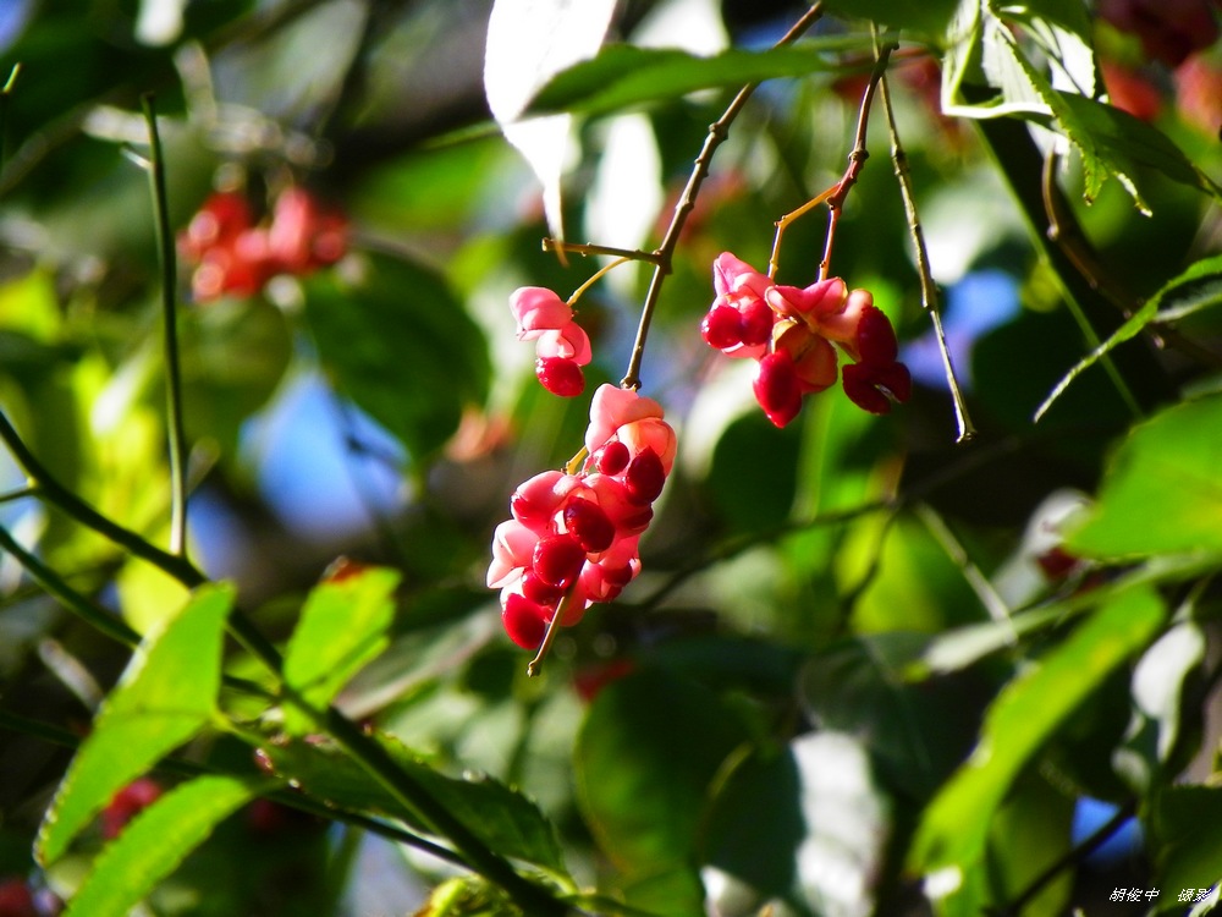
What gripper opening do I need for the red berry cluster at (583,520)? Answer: 1.3cm
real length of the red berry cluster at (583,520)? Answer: 2.5cm
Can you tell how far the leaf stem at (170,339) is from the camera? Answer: 21.5cm
